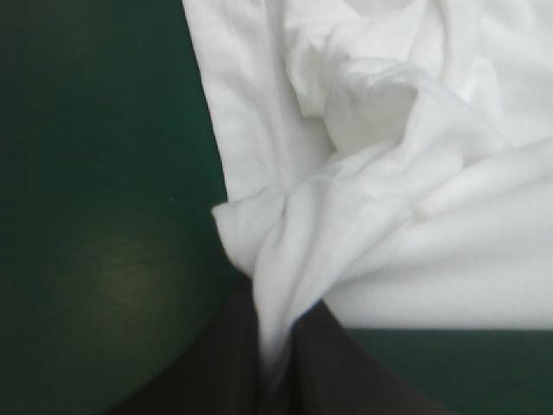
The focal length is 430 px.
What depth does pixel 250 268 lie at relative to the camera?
0.112m

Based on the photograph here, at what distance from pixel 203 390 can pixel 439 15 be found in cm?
19.8

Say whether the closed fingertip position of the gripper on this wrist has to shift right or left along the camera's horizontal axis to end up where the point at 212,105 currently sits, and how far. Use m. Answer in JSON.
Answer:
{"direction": "left", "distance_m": 0.033}

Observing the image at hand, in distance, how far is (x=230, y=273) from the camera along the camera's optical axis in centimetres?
22.5

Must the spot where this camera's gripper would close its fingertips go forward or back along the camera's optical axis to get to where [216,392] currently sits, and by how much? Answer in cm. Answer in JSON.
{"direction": "back", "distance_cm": 5.7}

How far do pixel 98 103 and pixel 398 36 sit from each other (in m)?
0.158

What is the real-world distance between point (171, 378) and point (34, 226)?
0.670 ft

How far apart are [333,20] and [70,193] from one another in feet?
0.537

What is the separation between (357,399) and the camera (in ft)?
0.201

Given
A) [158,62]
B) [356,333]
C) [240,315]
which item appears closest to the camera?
[240,315]

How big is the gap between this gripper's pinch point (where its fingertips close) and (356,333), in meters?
0.073

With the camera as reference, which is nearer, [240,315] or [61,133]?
[240,315]

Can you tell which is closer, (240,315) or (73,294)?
(240,315)

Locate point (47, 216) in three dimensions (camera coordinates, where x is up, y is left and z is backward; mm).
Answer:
(-17, 123, -236)

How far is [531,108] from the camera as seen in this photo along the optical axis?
19.5 cm

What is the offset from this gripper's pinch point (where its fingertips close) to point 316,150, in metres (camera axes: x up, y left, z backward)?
(0.048, -0.019, -0.076)

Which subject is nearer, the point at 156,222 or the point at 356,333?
the point at 356,333

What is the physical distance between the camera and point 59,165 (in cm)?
23.5

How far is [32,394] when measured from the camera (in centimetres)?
23.5

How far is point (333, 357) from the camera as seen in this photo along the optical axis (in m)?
0.074

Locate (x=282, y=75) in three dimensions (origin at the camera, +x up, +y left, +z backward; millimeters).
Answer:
(54, -4, -207)

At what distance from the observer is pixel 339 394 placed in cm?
6.3

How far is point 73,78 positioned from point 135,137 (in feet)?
0.156

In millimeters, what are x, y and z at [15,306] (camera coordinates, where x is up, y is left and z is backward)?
(-66, 142, -237)

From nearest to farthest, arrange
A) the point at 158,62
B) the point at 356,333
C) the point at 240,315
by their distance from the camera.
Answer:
the point at 240,315, the point at 356,333, the point at 158,62

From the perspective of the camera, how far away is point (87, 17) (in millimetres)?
234

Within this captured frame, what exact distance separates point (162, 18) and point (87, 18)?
0.042 m
